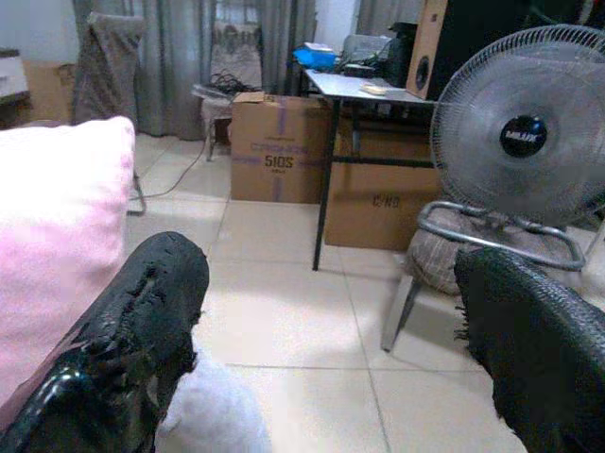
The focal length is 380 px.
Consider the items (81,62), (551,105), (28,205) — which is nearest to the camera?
(28,205)

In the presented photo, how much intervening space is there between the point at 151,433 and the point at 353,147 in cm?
134.3

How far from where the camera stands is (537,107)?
0.880 metres

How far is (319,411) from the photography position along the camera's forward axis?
3.294 ft

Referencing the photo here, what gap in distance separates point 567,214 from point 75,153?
1096 mm

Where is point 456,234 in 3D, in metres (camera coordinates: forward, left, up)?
(1.010, -0.405, -0.028)

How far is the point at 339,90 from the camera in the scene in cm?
131.8

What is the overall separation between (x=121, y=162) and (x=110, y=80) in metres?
1.217

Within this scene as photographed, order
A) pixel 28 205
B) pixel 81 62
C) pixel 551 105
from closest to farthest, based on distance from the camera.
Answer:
1. pixel 28 205
2. pixel 551 105
3. pixel 81 62

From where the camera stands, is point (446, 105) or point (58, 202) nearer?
point (58, 202)

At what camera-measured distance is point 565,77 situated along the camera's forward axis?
0.876 meters

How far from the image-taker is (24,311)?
23.3 cm

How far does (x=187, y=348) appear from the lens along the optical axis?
8.1cm

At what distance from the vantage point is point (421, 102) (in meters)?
1.232

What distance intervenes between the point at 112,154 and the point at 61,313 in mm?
118

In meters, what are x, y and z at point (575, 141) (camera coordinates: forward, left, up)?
(0.872, -0.623, 0.190)

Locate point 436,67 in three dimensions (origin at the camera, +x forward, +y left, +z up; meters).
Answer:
(1.216, -0.425, 0.498)

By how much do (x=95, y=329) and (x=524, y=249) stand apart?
1.114 metres

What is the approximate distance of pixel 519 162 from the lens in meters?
0.898

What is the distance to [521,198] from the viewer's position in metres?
0.974

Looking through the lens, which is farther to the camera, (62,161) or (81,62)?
(81,62)

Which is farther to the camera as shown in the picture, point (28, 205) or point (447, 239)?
point (447, 239)

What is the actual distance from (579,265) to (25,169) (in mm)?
1099
